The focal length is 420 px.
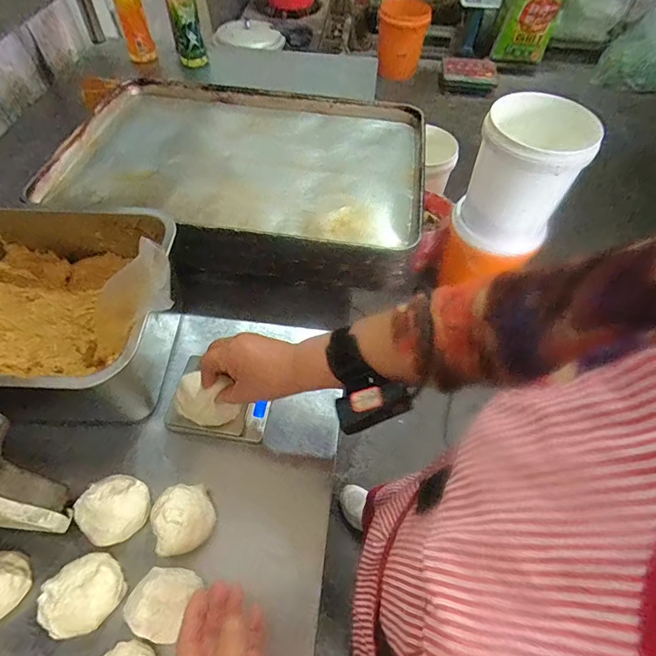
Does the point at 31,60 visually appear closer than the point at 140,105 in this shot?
No

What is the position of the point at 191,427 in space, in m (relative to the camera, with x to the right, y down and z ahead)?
(-0.169, 0.123, 0.522)

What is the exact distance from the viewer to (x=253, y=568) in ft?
3.588

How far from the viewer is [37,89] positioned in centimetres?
102.6

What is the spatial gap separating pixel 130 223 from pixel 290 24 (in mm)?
1741

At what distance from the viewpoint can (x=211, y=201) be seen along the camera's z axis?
661 mm

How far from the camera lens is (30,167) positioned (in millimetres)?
833

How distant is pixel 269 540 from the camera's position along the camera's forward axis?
113.4 centimetres

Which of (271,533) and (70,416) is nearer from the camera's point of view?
(70,416)

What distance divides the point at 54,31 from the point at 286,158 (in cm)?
82.4

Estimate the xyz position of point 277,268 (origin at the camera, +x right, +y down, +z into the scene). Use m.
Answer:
(-0.076, -0.091, 0.642)

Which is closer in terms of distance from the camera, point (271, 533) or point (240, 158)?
point (240, 158)

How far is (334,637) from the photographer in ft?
3.486

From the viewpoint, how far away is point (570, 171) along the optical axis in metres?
1.166

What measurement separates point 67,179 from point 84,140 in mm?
103

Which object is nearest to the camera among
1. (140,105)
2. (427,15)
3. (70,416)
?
(70,416)

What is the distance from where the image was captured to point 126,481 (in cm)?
46.8

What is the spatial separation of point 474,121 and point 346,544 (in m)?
2.240

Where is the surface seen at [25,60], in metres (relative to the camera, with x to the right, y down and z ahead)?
(-0.694, -0.614, 0.969)

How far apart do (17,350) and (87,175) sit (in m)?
0.343

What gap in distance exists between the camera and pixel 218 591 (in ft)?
1.222

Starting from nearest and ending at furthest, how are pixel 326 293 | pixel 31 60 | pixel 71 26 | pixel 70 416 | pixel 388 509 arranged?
pixel 388 509
pixel 70 416
pixel 326 293
pixel 31 60
pixel 71 26

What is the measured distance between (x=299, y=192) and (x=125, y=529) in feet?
1.742
